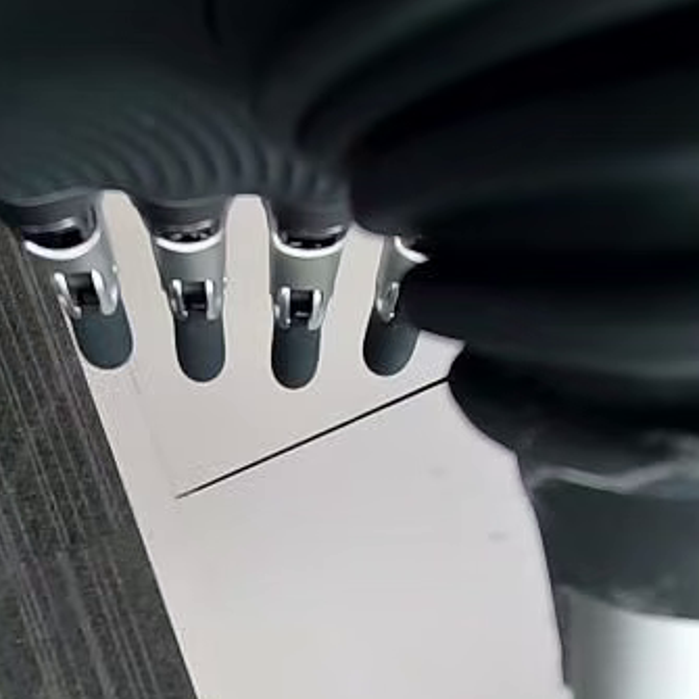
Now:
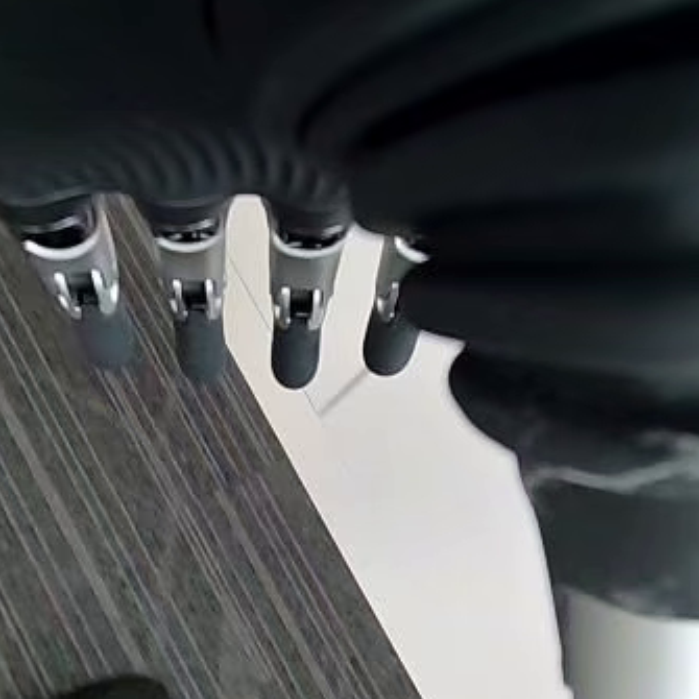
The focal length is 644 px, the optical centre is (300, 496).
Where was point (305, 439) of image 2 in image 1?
[158, 512]
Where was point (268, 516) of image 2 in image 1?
[105, 582]
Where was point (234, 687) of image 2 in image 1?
out of view
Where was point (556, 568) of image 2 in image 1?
on the gripper
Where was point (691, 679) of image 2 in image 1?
on the gripper
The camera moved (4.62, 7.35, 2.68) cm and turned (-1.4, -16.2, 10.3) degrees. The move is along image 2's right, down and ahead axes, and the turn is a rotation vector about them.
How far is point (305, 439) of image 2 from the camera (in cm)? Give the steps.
Same point in image 1: (158, 512)
Lens distortion: small
Without the rotation = (158, 512) rotated by (1.4, 16.2, -10.3) degrees = (345, 504)
Parallax in y = 504 - 439 = 65 px
Pixels from centre = 504 - 496 = 8 px
Depth = (focal length × move down - pixels from centre × move ahead) / parallax = (644 × 7.35 - 8 × 2.68) / 65 = (4733.4 - 21.44) / 65 = 4711.96 / 65 = 72.5 cm
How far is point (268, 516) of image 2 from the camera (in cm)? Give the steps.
Same point in image 1: (105, 582)
Lens distortion: small
Without the rotation = (105, 582) rotated by (1.4, 16.2, -10.3) degrees = (308, 579)
Parallax in y = 579 - 516 = 63 px
Pixels from centre = 579 - 496 = 83 px
Depth = (focal length × move down - pixels from centre × move ahead) / parallax = (644 × 7.35 - 83 × 2.68) / 63 = (4733.4 - 222.44) / 63 = 4510.96 / 63 = 71.6 cm
